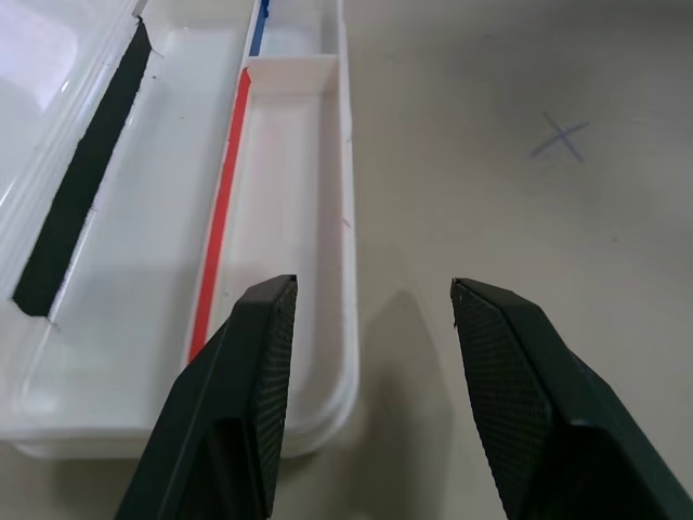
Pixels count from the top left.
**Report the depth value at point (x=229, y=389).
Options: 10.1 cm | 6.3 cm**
6.3 cm

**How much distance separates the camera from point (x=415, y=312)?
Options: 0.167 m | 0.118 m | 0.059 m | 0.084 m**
0.118 m

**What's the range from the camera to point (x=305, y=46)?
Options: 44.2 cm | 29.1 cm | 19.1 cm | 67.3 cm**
19.1 cm

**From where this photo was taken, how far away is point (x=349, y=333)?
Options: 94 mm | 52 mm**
94 mm

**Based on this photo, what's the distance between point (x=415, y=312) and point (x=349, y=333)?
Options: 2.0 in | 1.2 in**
1.2 in

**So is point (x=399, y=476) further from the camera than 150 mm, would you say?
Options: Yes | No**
No

